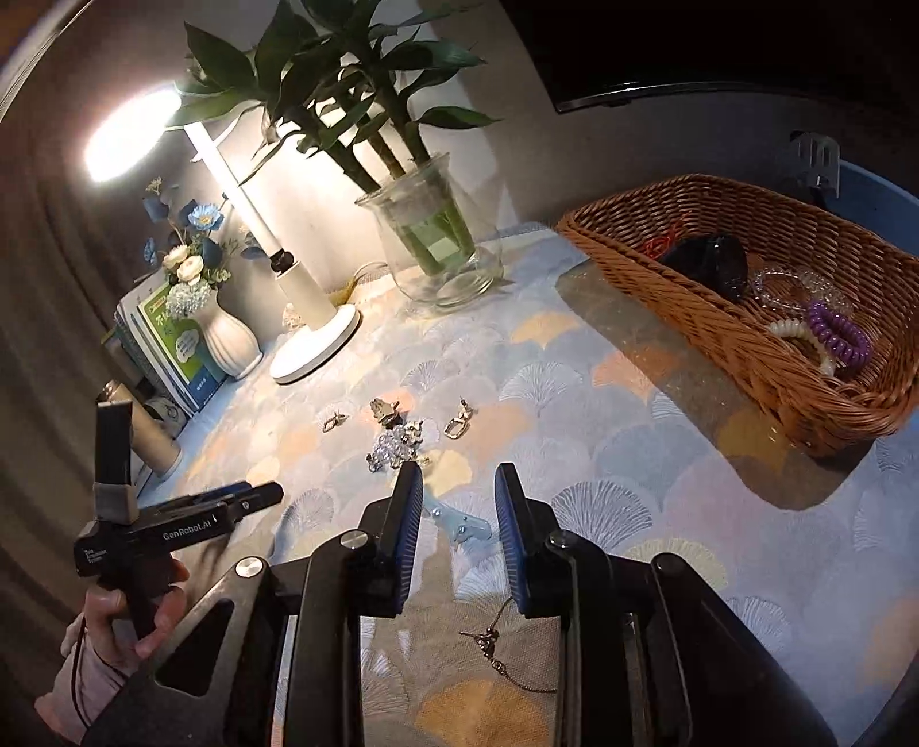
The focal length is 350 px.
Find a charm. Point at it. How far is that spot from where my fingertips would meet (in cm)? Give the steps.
Where the fingertips would meet: pixel (461, 479), depth ~ 12.9 cm
Charm: pixel (458, 426), depth ~ 24.0 cm
Forward = object depth - fingertip depth = 24.0 - 12.9 = 11.1 cm
Right of the fingertips ~ -0.1 cm
Down from the fingertips ~ -0.6 cm
Distance = sqrt(forward**2 + right**2 + down**2) = sqrt(11.1**2 + (-0.1)**2 + (-0.6)**2) = 11.1 cm
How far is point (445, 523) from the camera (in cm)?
18.5
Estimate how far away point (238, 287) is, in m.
0.60
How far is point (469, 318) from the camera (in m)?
0.35
